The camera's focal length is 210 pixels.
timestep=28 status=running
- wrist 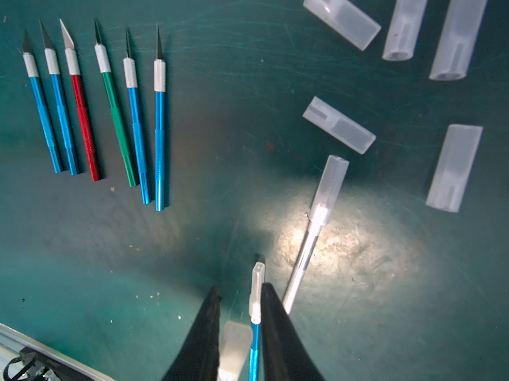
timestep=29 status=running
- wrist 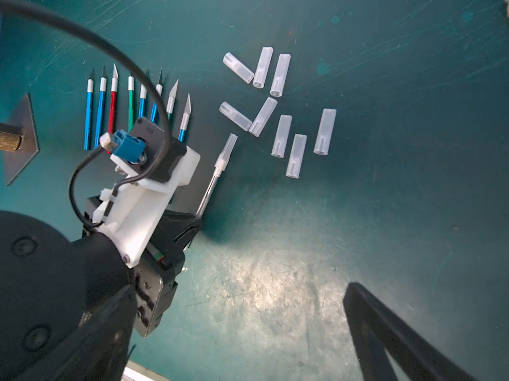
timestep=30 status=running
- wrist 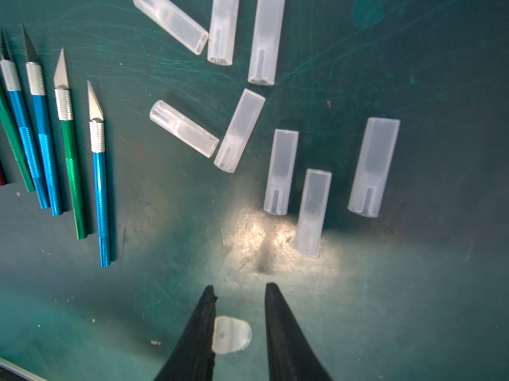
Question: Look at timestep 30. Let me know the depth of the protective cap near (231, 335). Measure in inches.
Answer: 6.4 inches

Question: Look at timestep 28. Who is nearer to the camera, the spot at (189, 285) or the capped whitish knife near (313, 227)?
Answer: The capped whitish knife near (313, 227)

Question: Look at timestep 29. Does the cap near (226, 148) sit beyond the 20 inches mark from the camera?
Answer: Nope

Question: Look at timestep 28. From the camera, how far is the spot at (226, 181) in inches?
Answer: 6.5 inches

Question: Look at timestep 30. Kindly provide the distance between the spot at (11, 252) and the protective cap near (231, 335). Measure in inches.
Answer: 10.4 inches

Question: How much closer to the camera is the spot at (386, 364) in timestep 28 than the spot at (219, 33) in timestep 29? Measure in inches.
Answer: 3.6 inches

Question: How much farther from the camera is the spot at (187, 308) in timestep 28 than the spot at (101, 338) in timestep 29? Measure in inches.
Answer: 5.5 inches

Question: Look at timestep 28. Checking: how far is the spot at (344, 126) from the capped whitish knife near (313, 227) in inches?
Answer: 2.5 inches

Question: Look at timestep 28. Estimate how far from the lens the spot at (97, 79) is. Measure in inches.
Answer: 6.9 inches

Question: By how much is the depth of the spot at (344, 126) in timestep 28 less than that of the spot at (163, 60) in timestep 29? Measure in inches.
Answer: 6.3 inches

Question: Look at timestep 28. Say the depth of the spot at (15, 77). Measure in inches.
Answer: 8.1 inches

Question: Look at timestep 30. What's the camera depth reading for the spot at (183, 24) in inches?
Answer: 4.0 inches

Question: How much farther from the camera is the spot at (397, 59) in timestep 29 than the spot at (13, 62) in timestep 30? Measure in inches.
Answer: 2.0 inches

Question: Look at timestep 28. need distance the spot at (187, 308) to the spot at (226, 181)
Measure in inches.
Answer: 5.2 inches

